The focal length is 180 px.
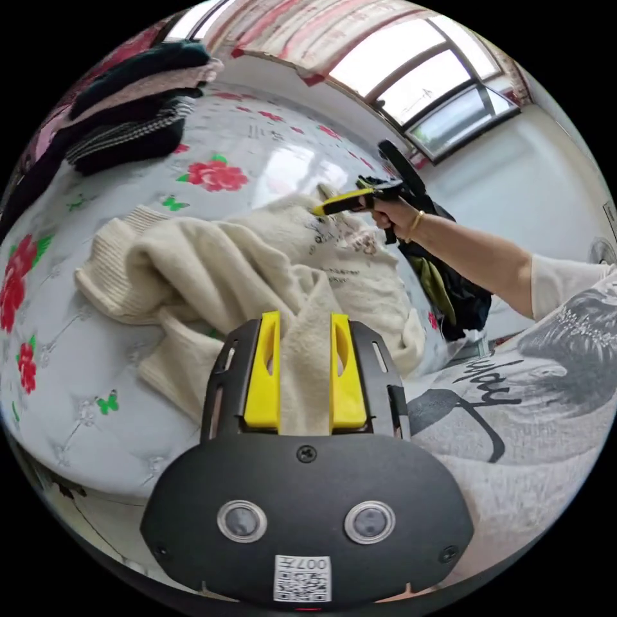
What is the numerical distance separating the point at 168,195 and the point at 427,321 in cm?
88.3

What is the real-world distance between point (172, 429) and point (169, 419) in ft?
0.05

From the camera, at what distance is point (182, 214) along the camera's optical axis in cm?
26.7

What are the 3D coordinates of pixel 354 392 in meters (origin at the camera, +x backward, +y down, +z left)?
(-0.072, 0.034, -0.019)

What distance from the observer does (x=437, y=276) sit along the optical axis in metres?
0.67

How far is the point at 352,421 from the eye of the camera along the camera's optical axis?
0.202 feet

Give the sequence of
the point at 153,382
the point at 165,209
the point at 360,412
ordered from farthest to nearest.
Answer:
the point at 165,209, the point at 153,382, the point at 360,412

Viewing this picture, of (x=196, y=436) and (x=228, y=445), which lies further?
(x=196, y=436)

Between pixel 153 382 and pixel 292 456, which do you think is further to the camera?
pixel 153 382

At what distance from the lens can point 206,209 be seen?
0.30 meters

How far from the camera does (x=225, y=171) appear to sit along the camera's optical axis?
352 mm

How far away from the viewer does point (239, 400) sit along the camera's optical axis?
0.07 m

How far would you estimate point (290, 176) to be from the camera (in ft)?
1.57

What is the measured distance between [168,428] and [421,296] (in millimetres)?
846

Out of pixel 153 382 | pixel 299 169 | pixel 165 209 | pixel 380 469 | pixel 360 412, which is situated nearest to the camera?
pixel 380 469

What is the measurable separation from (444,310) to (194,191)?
0.97 meters

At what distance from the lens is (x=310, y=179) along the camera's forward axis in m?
0.53

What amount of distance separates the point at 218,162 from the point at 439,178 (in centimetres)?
238.3

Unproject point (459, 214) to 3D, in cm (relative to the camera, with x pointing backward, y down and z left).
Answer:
(-137.5, -107.4, -161.4)

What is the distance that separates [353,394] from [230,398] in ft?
0.17

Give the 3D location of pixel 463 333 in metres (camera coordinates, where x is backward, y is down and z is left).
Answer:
(-0.677, 0.091, -0.730)

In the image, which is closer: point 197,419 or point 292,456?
point 292,456

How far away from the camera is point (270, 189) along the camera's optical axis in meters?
0.41
